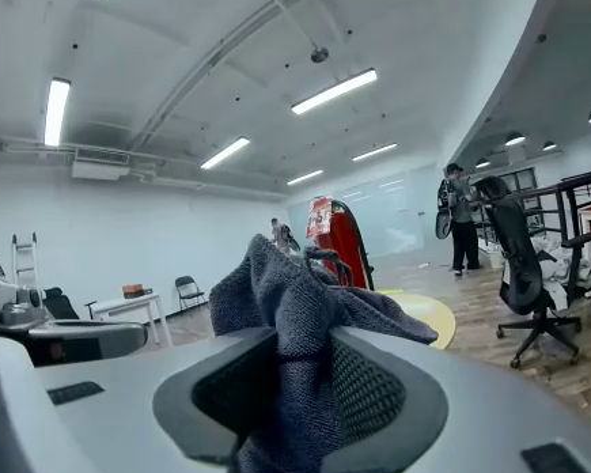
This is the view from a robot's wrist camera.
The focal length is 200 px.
1. For my depth test, please say which of the point at (x=127, y=116) and the point at (x=188, y=320) is the farther object. Reply in plain English.
It's the point at (x=188, y=320).
2. I want the depth gap: how far behind the point at (x=177, y=68) is the point at (x=129, y=219) (feet)? Reply in plain English.
5 ft, approximately.
3. Of the point at (x=462, y=284) and the point at (x=122, y=135), which has the smaller depth? Reply in plain English.
The point at (x=462, y=284), I think.
4. Depth to the point at (x=189, y=60), please. Answer in feet. Reply in plain English.
The point at (x=189, y=60) sits about 6 ft away.
5. How much distance lies between the point at (x=462, y=284) and the point at (x=122, y=135), point to point (feet)? Reply in plain English.
I'd say 19 ft.
